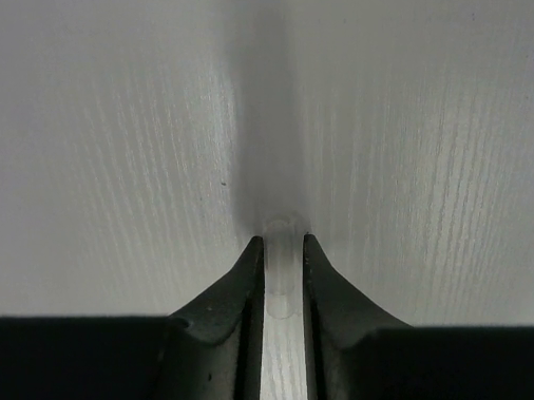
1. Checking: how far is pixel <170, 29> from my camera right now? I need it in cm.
12.2 centimeters
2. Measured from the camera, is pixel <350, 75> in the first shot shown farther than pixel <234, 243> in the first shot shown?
no
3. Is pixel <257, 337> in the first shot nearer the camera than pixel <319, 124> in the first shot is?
yes
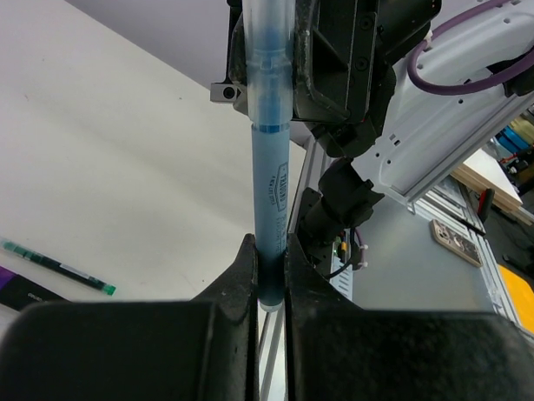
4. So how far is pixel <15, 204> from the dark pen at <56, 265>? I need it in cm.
8.9 centimeters
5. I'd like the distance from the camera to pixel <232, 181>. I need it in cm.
57.2 centimeters
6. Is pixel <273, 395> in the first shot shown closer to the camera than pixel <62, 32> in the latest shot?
yes
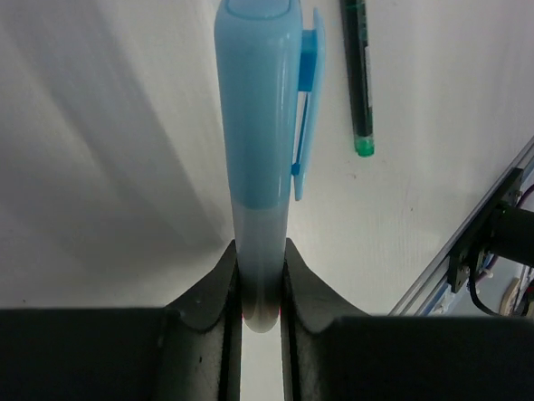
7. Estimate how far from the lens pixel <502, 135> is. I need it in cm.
40.1 centimeters
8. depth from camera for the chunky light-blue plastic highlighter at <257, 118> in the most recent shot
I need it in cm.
6.2 centimeters
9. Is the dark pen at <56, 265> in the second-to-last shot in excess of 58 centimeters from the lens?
no
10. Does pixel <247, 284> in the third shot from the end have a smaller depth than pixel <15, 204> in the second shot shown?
yes
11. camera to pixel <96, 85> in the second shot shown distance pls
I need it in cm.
55.7 centimeters
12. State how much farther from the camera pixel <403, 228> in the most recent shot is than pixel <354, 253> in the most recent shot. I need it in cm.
4.4 centimeters
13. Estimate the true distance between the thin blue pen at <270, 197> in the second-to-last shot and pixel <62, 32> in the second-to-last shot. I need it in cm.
68.2 centimeters
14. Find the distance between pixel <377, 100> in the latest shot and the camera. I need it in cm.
20.2 centimeters
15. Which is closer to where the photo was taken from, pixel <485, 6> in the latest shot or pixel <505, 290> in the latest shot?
pixel <485, 6> in the latest shot
